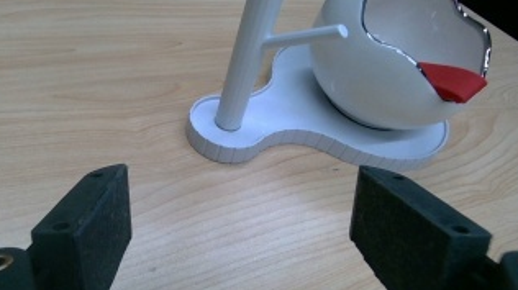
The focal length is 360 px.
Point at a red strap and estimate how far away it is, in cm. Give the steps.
Location: (458, 82)
Opposite edges: (447, 100), (454, 68)
Size in pixels = √((454 - 447)² + (100 - 68)²) = 33 px
Physical size ≈ 2.1 cm
Depth = focal length × physical size / size in pixels = 360 × 2.1 / 33 = 22.9 cm
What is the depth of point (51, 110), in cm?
25.4
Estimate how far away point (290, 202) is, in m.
0.246
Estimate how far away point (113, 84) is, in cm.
28.6
